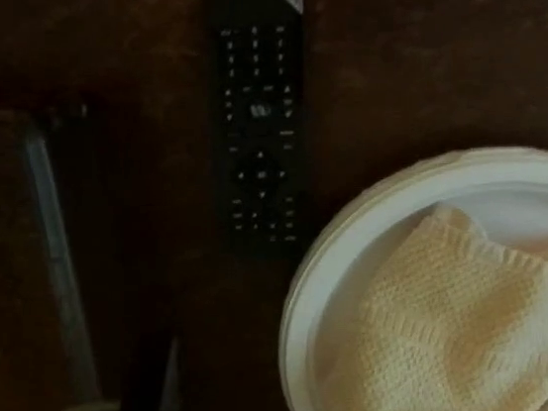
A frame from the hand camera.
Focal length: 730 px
Query: Which is farther away in this picture, pixel 78,311 or the crumpled cream cloth at pixel 462,351? Reply in plain English.
Result: From the camera's viewpoint, the farther of pixel 78,311 and the crumpled cream cloth at pixel 462,351 is the crumpled cream cloth at pixel 462,351.
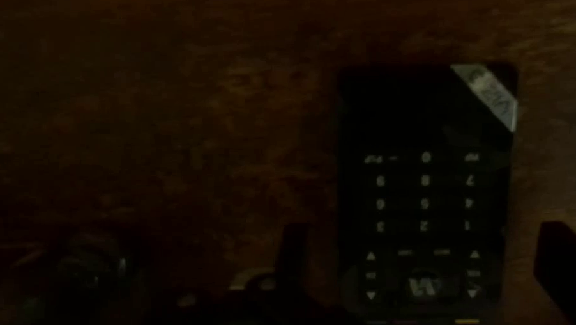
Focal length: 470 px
Query: Which is farther away in this picture, pixel 480,210 or the dark wooden dresser at pixel 182,109? Reply in plain English.
Result: From the camera's viewpoint, the farther of pixel 480,210 and the dark wooden dresser at pixel 182,109 is the dark wooden dresser at pixel 182,109.
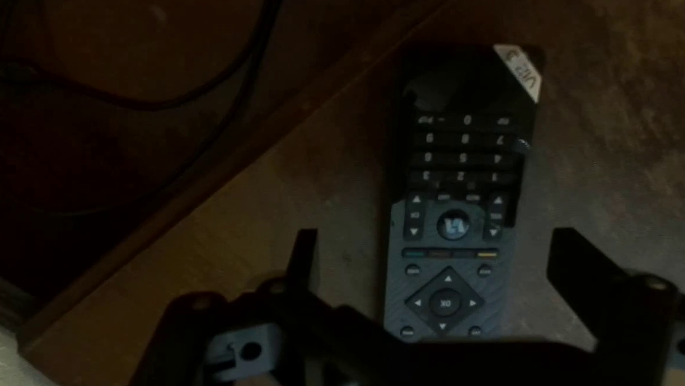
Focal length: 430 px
Query: Which is farther away in this picture, pixel 140,268 or pixel 228,377? Reply in plain English.
Result: From the camera's viewpoint, the farther of pixel 140,268 and pixel 228,377 is pixel 140,268.
